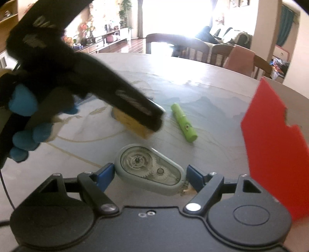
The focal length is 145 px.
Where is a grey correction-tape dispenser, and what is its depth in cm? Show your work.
Location: (150, 173)
Edge pixels: (117, 154), (183, 186)
Span in the image = sqrt((183 - 117)^2 + (186 - 154)^2) = 73 px
Actual span: about 6.6 cm
Distance from the camera = focal length * actual span / span in the image = 145 * 6.6 / 73 = 13.1 cm
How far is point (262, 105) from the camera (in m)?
0.177
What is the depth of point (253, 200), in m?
0.053
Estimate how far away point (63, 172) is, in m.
0.180
